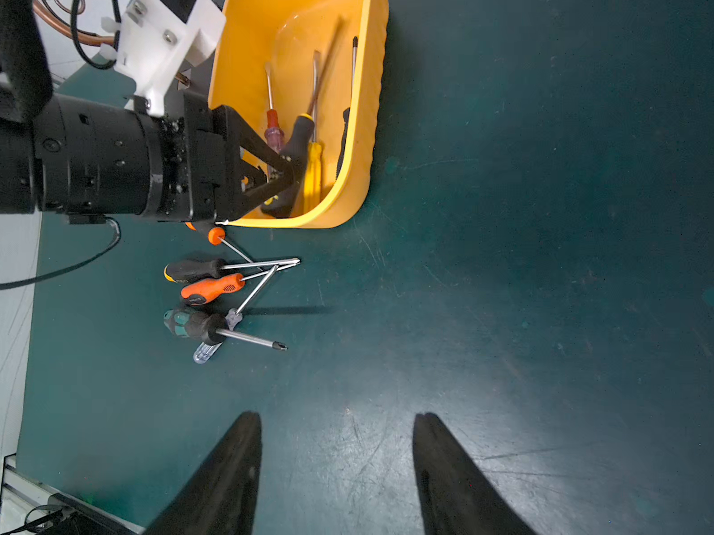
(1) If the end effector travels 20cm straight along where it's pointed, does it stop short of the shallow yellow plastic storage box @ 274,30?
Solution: yep
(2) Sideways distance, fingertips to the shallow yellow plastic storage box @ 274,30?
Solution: 2.3in left
